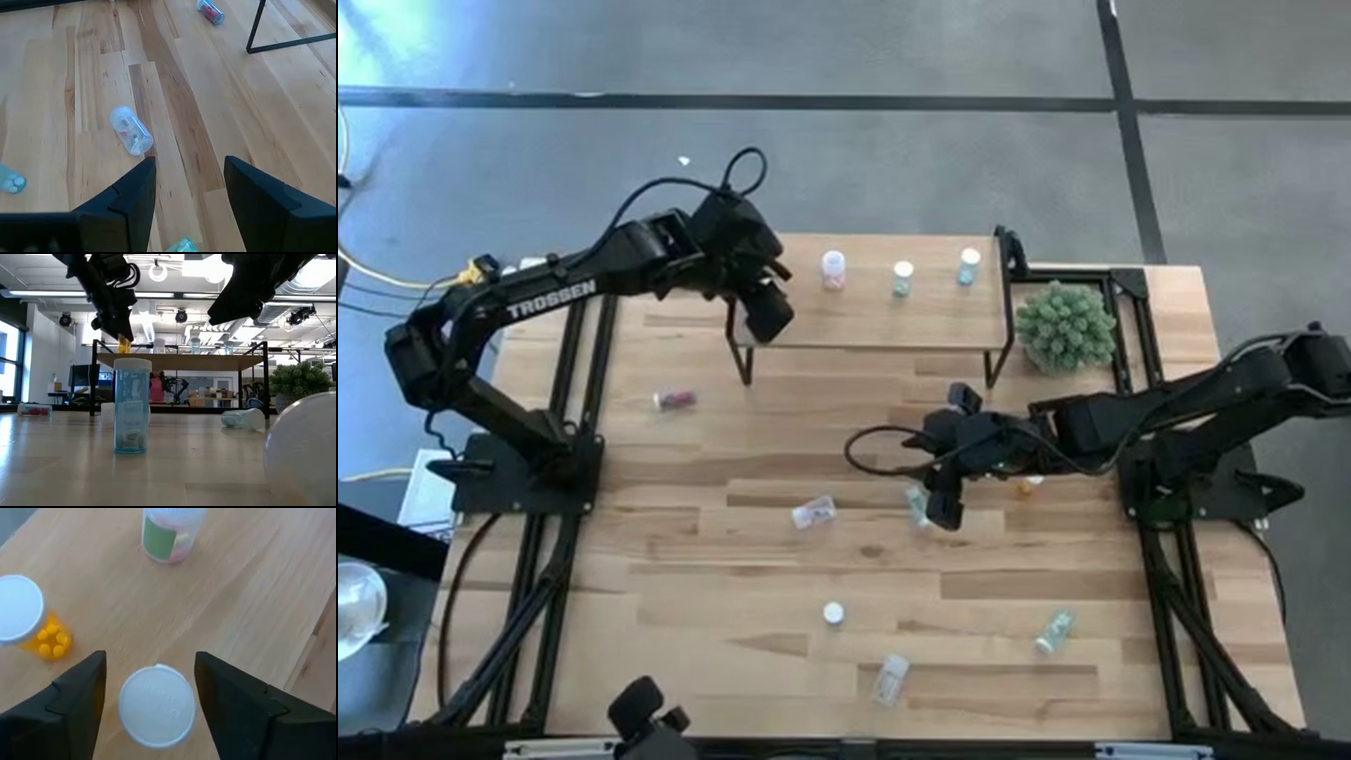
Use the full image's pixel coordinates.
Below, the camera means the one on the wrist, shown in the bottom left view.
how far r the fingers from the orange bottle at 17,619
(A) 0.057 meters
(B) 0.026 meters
A
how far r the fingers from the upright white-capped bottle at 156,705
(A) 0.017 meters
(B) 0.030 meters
B
